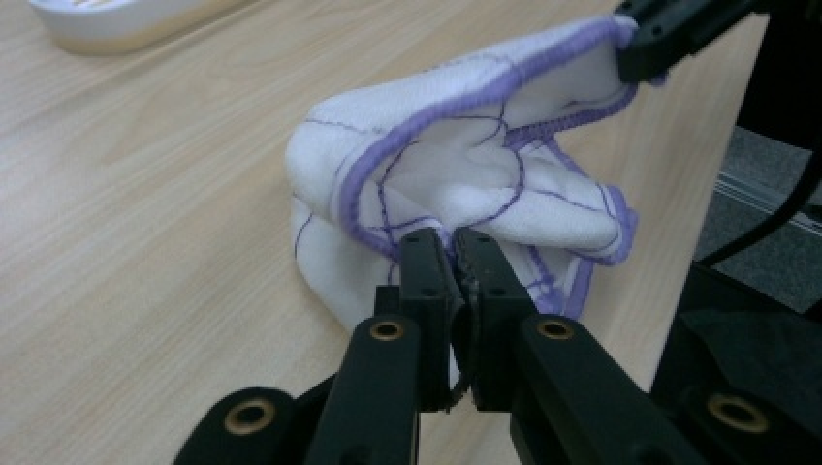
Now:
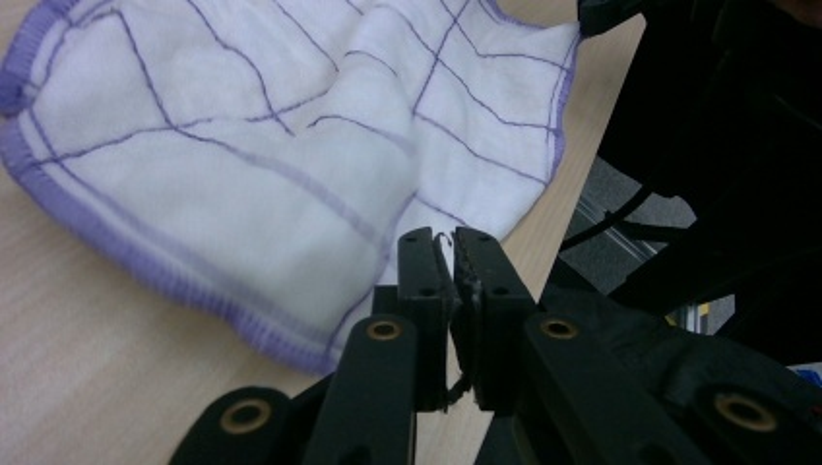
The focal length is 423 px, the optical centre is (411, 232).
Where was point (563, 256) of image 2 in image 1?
[736, 263]
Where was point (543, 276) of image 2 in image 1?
[668, 305]
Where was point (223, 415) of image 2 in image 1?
on the gripper
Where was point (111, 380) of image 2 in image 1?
hidden
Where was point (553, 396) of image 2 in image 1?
on the gripper
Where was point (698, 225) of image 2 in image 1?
out of view
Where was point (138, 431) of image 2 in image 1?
out of view
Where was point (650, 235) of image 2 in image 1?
out of view
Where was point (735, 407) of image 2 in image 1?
on the gripper
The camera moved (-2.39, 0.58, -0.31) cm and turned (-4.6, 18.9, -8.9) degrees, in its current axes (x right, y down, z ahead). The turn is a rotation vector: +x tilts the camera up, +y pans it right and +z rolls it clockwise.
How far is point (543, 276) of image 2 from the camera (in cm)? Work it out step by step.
In image 1: (668, 305)
Lens distortion: small
With the camera's turn undone = (668, 305) rotated by (4.6, -18.9, 8.9) degrees = (493, 287)
Disparity in x = 493 − 543 = -50 px
Pixels from centre = 493 − 411 = 82 px
Depth = (focal length × move right − pixels from centre × move ahead) ÷ disparity = (423 × (-2.39) − 82 × (-0.31)) ÷ (-50) = (-1010.97 − (-25.42)) ÷ (-50) = -985.55 ÷ (-50) = 19.7 cm
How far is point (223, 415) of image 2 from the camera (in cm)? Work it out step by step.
In image 1: it moves with the camera, so can't triangulate
Depth by eye ≈ 5.4 cm
